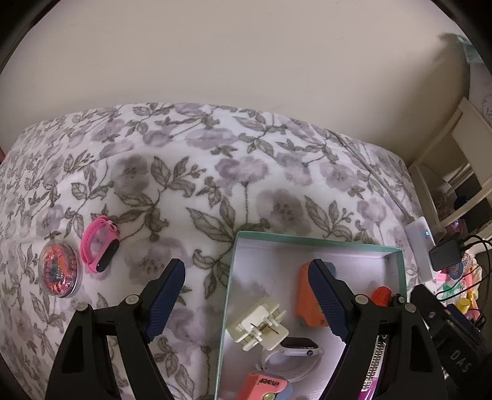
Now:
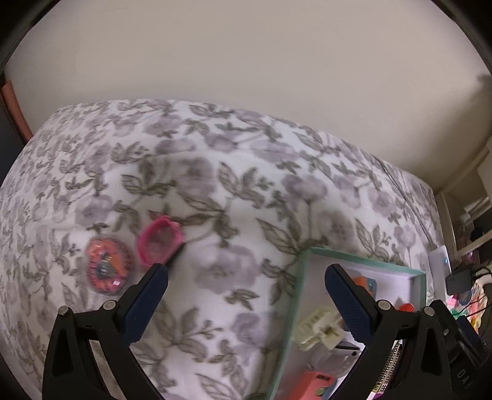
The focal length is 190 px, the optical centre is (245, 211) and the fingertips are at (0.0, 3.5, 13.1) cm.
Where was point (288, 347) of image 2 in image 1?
[221, 345]
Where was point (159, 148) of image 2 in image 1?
[102, 153]
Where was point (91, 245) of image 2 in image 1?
[45, 252]
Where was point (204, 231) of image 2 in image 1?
[136, 227]
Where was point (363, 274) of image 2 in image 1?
[318, 257]
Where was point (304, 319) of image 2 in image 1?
[243, 314]
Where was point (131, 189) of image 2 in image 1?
[78, 195]
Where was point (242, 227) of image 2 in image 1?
[172, 218]
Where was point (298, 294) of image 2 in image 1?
[227, 285]
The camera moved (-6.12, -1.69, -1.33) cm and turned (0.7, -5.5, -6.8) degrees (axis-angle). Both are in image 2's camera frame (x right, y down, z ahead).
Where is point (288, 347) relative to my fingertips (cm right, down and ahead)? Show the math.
Match in image 1: (221, 345)
Lens distortion: too large to triangulate
Depth by eye ≈ 14.0 cm
Right of the camera ≈ 4.0 cm
Down from the camera ≈ 12.6 cm
Offset = (right, down, depth) − fingertips = (4.0, 12.6, 14.0) − (0.0, 3.5, 13.1) = (4.0, 9.1, 0.9) cm
If I closed now, would that point be between the fingertips? no
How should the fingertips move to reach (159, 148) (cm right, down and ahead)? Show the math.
Match in image 1: (102, 153)
Lens distortion: too large to triangulate
Depth by eye ≈ 27.5 cm
Right of the camera ≈ -14.1 cm
Down from the camera ≈ -10.4 cm
Offset = (right, down, depth) − fingertips = (-14.1, -10.4, 27.5) − (0.0, 3.5, 13.1) = (-14.1, -13.9, 14.4) cm
If I closed now, would that point be between the fingertips? no
